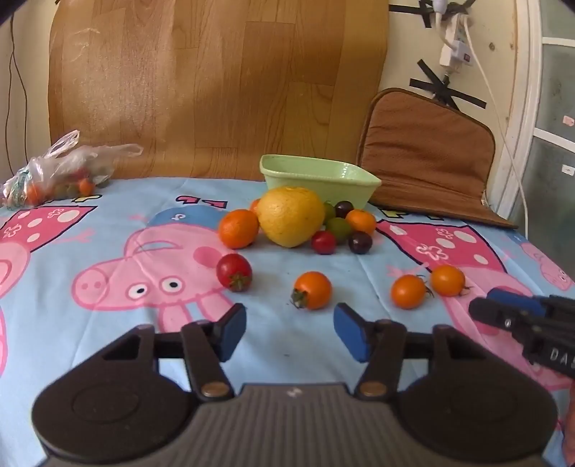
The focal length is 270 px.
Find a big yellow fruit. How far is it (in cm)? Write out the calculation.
Pixel: (290, 213)
Edges: (258, 217), (323, 217)
Span in the image = 323 - 258 = 65 px
True span ≈ 6.3 cm
Depth = focal length × true span / span in the image = 270 × 6.3 / 65 = 26.2 cm
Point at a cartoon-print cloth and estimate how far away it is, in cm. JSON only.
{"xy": [88, 269], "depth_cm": 19.9}
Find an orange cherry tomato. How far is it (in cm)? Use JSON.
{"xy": [448, 279], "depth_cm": 22.1}
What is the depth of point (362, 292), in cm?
22.3
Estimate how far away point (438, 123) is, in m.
0.474
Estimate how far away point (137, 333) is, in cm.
8.1
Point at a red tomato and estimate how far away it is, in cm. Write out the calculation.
Pixel: (232, 268)
Edges: (234, 253), (234, 291)
Span in the image = 291 - 253 = 38 px
True span ≈ 3.0 cm
Depth = focal length × true span / span in the image = 270 × 3.0 / 38 = 21.3 cm
